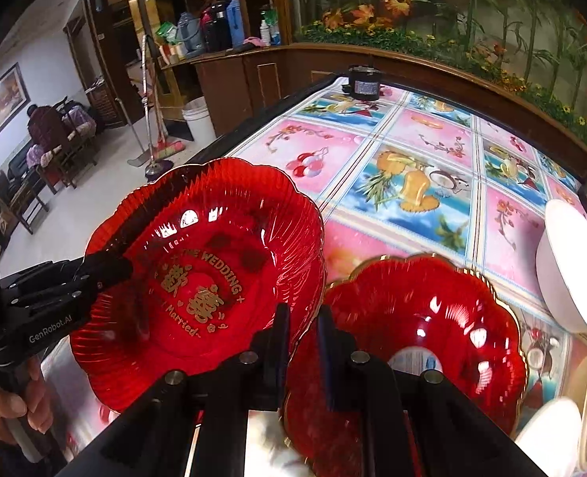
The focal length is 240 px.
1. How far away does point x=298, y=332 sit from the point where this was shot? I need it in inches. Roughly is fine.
5 in
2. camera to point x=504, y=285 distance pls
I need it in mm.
150 mm
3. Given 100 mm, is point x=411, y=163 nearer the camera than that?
No
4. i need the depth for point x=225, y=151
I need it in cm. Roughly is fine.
30 cm
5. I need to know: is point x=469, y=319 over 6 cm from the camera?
Yes
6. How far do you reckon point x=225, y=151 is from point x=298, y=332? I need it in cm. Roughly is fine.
26 cm
